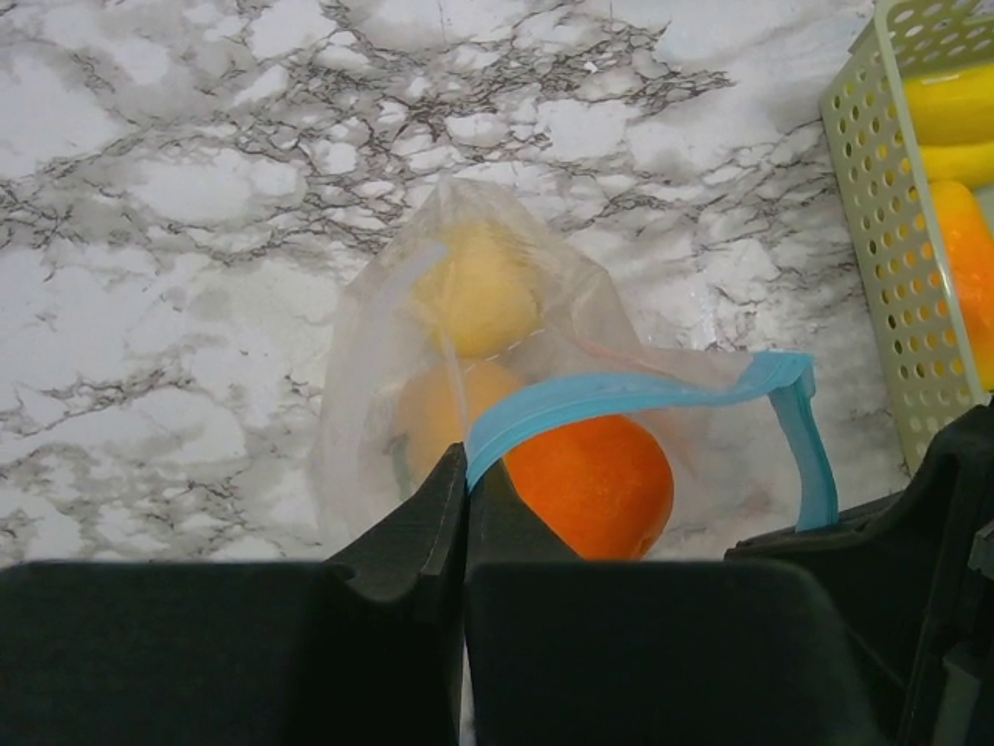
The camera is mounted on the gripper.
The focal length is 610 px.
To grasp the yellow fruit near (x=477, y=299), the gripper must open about 7.5 centimetres.
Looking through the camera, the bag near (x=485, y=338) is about 37.8 centimetres away.
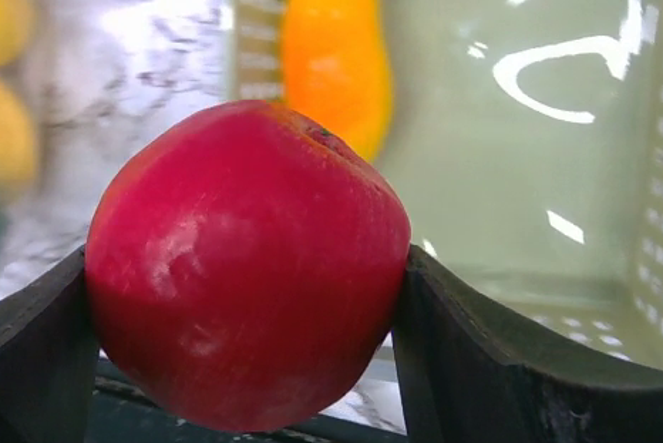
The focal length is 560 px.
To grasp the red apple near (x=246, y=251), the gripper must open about 6.6 centimetres.
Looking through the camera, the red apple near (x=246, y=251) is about 10.3 centimetres away.
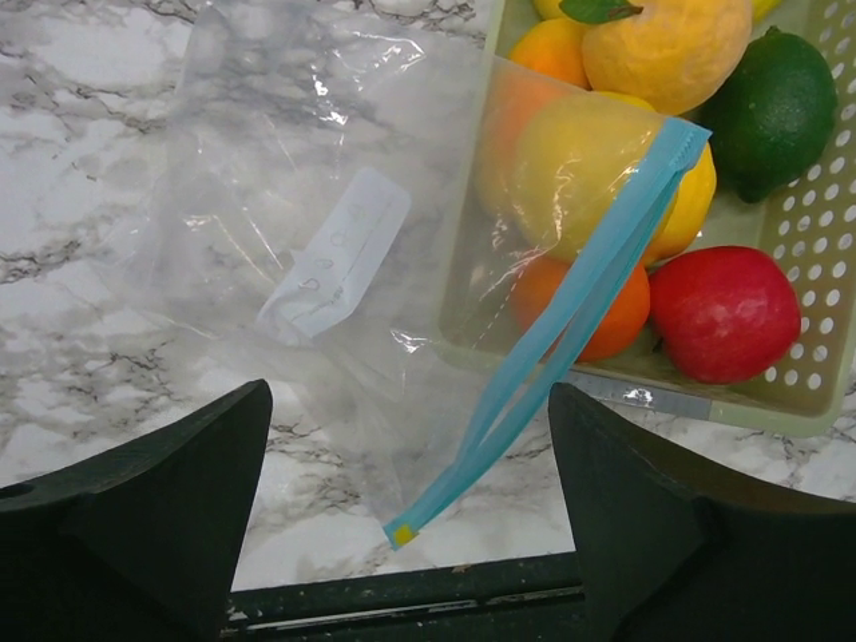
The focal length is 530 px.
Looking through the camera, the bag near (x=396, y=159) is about 33.2 centimetres away.
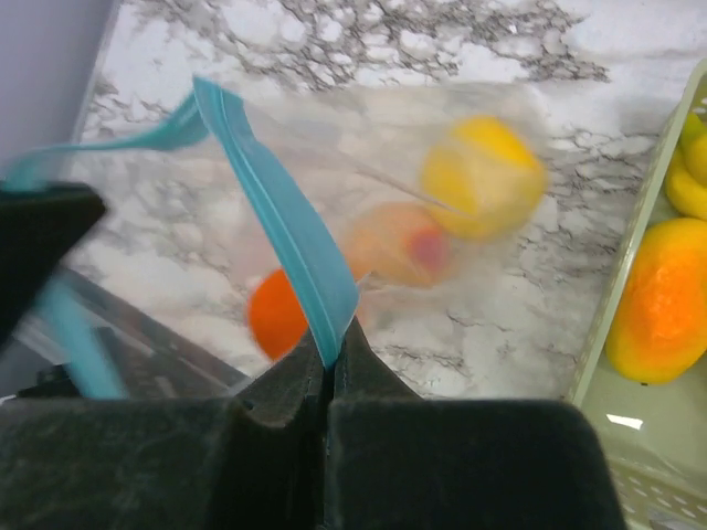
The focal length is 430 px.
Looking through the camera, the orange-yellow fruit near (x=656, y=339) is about 28.6 centimetres away.
